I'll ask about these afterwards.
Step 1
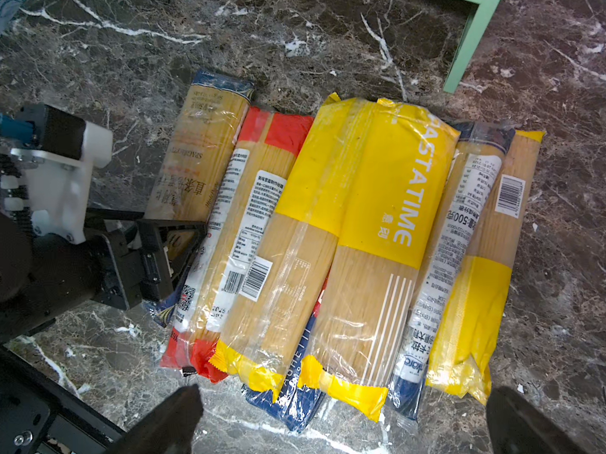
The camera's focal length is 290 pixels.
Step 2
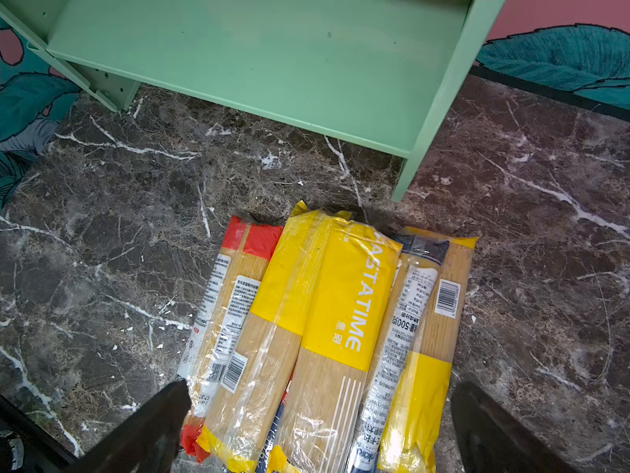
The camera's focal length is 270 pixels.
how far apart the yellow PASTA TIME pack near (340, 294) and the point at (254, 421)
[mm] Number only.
161

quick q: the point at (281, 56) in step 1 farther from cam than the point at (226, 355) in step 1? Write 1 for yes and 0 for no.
1

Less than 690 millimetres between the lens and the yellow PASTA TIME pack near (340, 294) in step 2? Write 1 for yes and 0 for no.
1

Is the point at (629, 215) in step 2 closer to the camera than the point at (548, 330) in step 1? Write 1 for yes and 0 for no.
0

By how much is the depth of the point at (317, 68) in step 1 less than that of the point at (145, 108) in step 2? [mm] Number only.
104

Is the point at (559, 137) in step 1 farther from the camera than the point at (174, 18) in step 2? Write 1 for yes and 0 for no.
0

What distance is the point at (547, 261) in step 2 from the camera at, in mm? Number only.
333

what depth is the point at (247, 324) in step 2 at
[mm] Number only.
327

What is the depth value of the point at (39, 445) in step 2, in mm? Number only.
356

